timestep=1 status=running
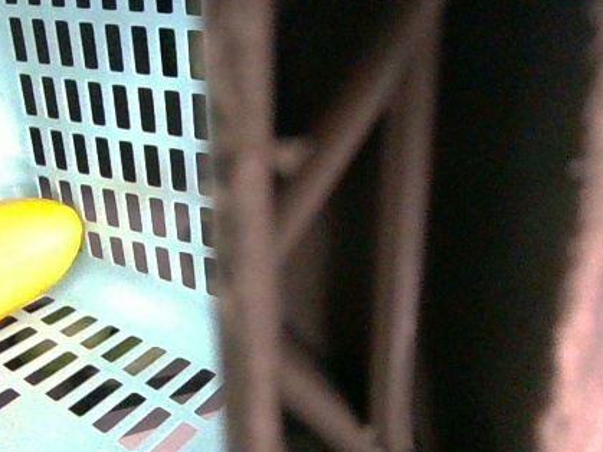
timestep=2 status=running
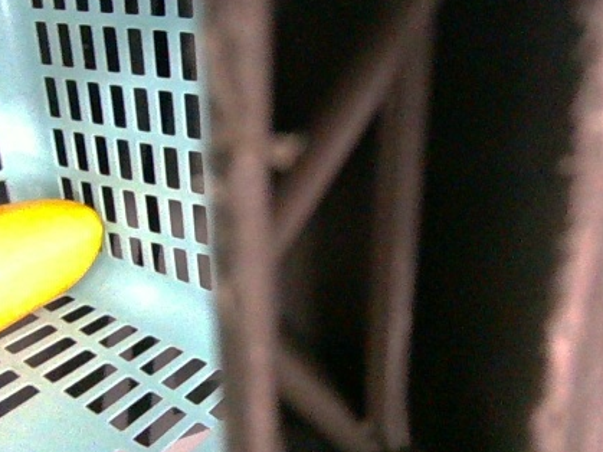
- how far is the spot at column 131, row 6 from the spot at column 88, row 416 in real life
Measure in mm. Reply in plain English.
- Roughly 190 mm in a straight line.
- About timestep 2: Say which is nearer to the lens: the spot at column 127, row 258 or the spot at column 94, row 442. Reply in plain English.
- Going with the spot at column 94, row 442.
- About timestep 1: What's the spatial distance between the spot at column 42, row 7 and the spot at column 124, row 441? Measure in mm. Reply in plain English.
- Around 201 mm, point to point.
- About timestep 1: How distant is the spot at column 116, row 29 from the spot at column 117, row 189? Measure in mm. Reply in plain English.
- It comes to 80 mm.
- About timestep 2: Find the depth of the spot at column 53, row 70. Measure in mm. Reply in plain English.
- Depth: 301 mm.
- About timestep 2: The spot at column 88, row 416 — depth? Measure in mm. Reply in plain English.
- The spot at column 88, row 416 sits about 271 mm away.
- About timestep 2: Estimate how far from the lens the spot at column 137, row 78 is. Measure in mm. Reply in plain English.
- Its depth is about 283 mm.
